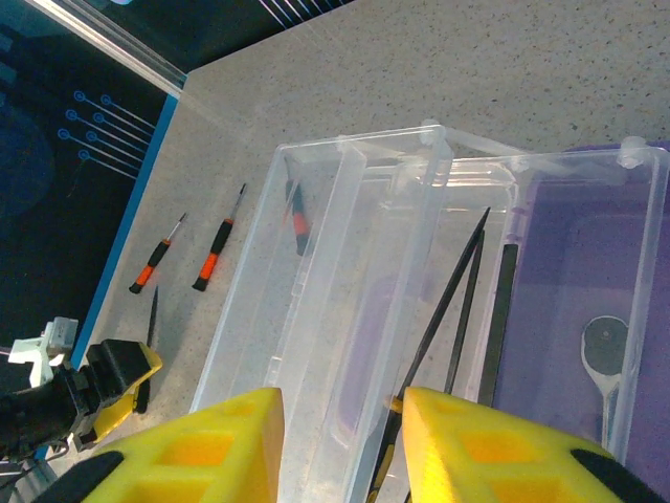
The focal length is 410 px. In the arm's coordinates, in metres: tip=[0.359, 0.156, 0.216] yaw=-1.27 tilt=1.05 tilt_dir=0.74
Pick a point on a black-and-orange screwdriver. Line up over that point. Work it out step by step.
Black-and-orange screwdriver: pixel (224, 231)
Spot straight below the gripper: (547, 432)
Offset right in the picture: about -0.319 m
Offset up in the picture: about 0.237 m
Picture right, in the arm's axes = (cos(yaw), sin(yaw)) = (cos(-1.27), sin(-1.27)) = (0.296, -0.955)
Picture up, in the arm's axes = (-sin(yaw), cos(yaw)) = (0.955, 0.296)
Move = offset right * picture right + offset up * picture up = -0.319 * (0.296, -0.955) + 0.237 * (0.955, 0.296) = (0.132, 0.375) m
Goal = tip + move = (0.359, 0.156) + (0.132, 0.375) = (0.491, 0.531) m
Length of the move = sqrt(0.132^2 + 0.375^2) = 0.398 m
Lined up already (within 0.02 m)? 0.398 >= 0.02, so no
